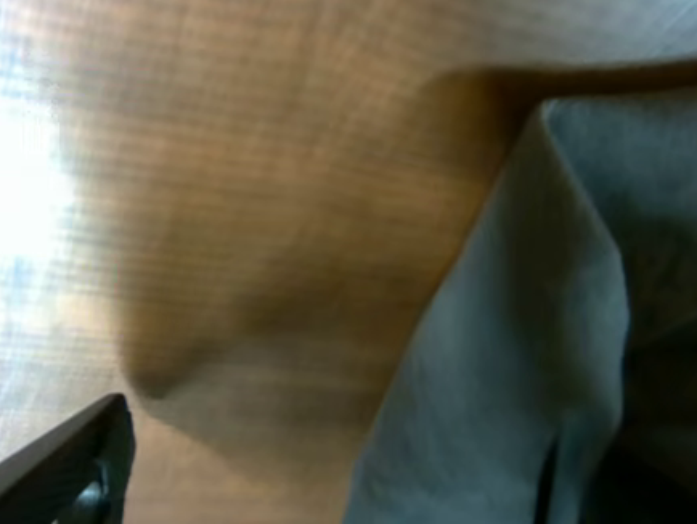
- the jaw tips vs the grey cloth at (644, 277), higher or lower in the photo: lower
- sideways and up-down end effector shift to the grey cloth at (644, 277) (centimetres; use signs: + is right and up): [5.3, 2.8]
